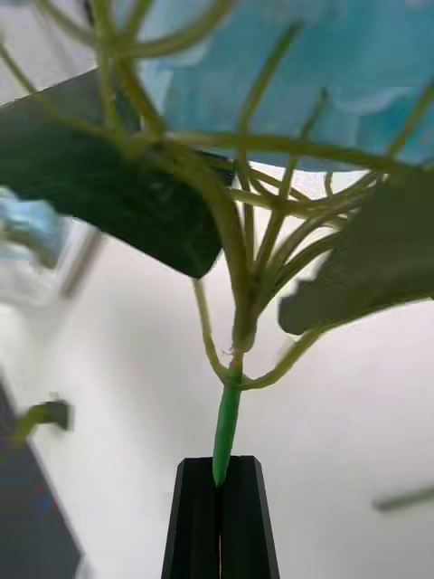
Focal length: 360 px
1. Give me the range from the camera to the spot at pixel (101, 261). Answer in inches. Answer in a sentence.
In camera coordinates, the spot at pixel (101, 261) has a depth of 23.7in.
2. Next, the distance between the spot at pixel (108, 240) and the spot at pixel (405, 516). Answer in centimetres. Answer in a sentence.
Going straight from the spot at pixel (108, 240) to the spot at pixel (405, 516) covers 53.9cm.
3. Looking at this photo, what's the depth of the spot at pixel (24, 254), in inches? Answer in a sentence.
From the lens, the spot at pixel (24, 254) is about 30.3in away.
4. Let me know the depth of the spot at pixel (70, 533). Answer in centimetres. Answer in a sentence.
The spot at pixel (70, 533) sits 46.5cm from the camera.
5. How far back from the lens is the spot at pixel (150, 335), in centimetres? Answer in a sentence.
Looking through the camera, the spot at pixel (150, 335) is about 47.5cm away.
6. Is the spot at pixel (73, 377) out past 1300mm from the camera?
no
